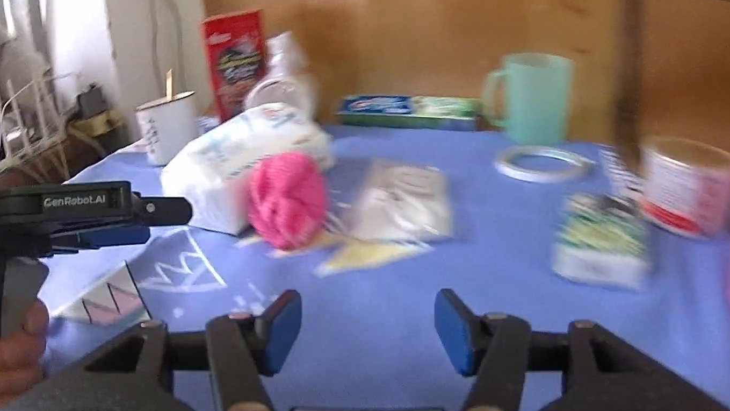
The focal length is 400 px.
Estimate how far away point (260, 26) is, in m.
0.523
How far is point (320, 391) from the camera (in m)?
0.164
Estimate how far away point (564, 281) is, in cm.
20.8
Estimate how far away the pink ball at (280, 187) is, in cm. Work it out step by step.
True size ≈ 7.0 cm
Edge pixels: (266, 156), (307, 246)
Size in pixels = √((307 - 266)² + (246 - 156)²) = 99 px
Depth = focal length · true size / size in pixels = 400 · 7.0 / 99 = 28.3 cm
